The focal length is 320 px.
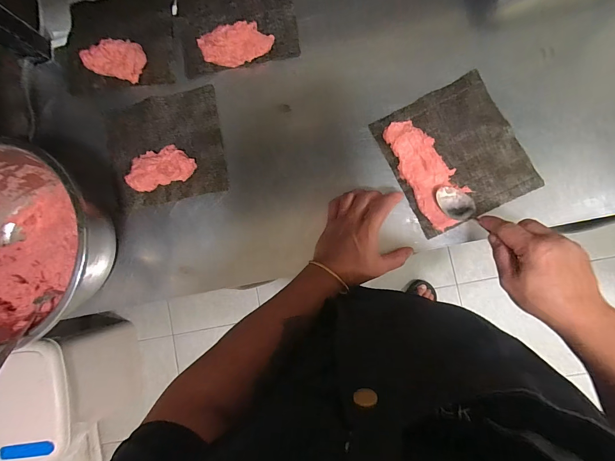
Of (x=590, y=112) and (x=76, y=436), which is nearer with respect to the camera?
(x=590, y=112)

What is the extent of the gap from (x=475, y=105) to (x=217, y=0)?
0.46 metres

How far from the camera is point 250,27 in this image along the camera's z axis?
51.3 cm

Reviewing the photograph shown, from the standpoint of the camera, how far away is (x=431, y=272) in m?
1.23

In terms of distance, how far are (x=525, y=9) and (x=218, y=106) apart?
49.5 cm

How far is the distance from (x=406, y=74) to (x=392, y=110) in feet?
0.22

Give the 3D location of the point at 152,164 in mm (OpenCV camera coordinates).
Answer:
(-251, -107, 516)

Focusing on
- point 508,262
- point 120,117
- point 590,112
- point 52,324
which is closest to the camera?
point 508,262

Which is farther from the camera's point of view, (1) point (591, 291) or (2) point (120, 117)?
(2) point (120, 117)

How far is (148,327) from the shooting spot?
133.6cm

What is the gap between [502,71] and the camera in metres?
0.50

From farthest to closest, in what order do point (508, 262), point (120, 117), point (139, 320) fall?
1. point (139, 320)
2. point (120, 117)
3. point (508, 262)

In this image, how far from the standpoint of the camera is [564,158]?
0.47 metres

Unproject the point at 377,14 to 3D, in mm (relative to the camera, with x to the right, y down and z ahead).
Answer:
(114, -351, 519)

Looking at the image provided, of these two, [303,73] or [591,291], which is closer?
[591,291]

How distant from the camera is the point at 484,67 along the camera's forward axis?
50.2 cm

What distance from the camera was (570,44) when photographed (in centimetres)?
47.6

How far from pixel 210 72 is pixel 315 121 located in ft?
0.66

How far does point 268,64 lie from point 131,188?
1.008 ft

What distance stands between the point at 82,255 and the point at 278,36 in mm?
447

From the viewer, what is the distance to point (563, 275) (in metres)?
0.33

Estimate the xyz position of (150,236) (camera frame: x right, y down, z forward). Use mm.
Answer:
(-271, 10, 549)

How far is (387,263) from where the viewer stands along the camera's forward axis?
1.446ft
